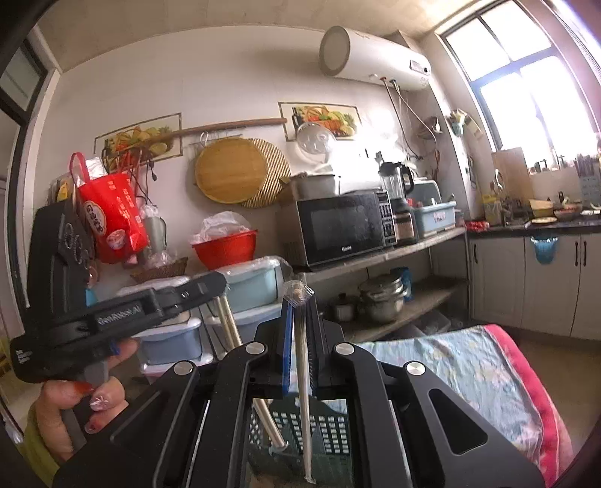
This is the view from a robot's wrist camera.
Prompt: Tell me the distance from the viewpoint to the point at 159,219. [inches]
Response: 39.0 in.

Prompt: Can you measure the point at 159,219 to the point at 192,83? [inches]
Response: 34.4 in.

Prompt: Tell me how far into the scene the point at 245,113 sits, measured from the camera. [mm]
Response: 1161 mm.

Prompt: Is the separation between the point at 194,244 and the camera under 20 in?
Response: Nope.

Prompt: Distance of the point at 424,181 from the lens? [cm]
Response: 133.1 cm.

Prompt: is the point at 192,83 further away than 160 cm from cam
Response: Nope.

